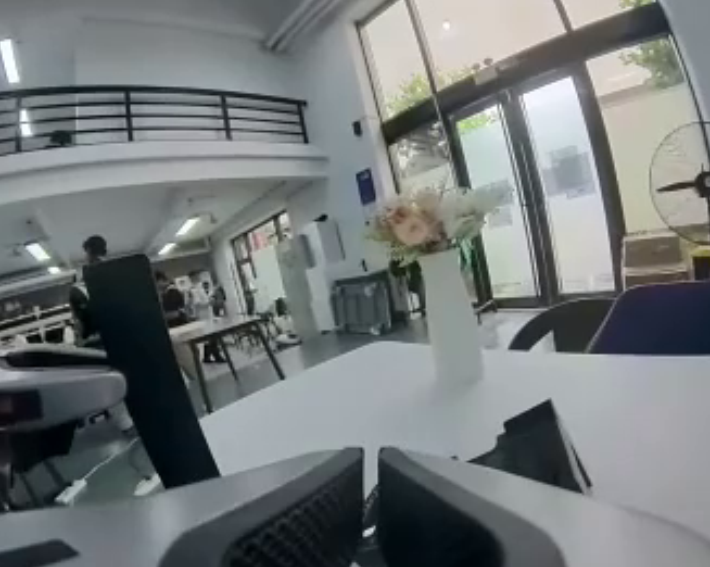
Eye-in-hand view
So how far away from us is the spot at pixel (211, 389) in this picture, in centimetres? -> 320 cm
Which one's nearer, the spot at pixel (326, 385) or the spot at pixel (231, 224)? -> the spot at pixel (326, 385)
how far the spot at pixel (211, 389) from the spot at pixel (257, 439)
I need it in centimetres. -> 312 cm
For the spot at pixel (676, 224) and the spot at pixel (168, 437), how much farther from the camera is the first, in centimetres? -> 141 cm
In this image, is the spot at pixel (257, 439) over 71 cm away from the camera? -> nope
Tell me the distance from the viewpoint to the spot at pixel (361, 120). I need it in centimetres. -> 431 cm
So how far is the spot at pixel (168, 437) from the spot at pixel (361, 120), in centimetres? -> 474 cm
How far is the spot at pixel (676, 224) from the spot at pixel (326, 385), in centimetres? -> 246 cm
